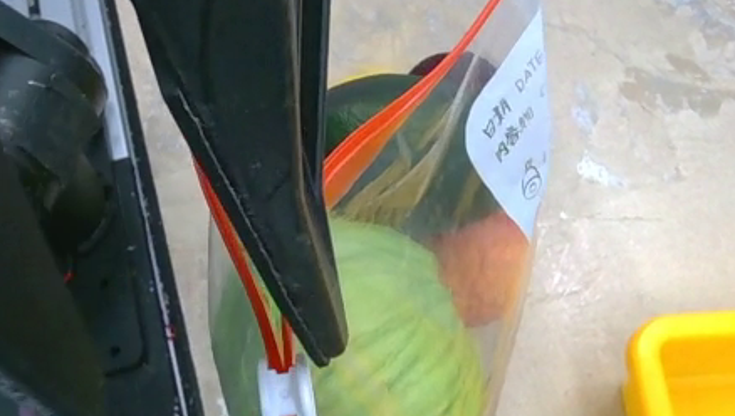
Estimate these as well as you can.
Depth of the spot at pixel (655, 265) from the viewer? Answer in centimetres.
41.2
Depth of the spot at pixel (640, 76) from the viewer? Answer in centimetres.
46.8
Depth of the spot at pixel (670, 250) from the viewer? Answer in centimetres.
41.6
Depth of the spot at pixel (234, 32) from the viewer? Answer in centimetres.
7.6
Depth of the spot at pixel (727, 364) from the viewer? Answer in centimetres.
36.5
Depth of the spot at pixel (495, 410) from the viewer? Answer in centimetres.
36.9
